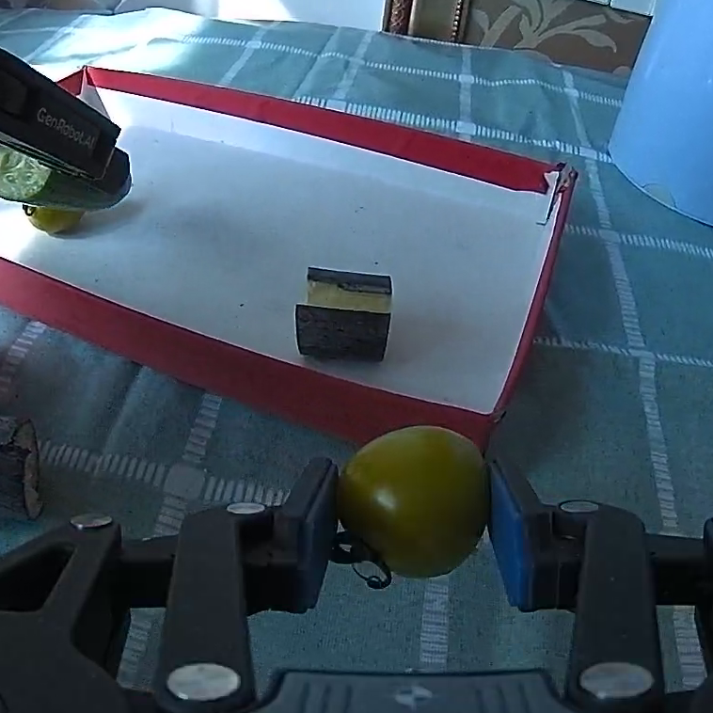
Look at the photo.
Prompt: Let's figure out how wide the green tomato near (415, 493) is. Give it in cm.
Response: 2.9 cm

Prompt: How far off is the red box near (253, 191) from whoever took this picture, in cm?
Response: 37.3 cm

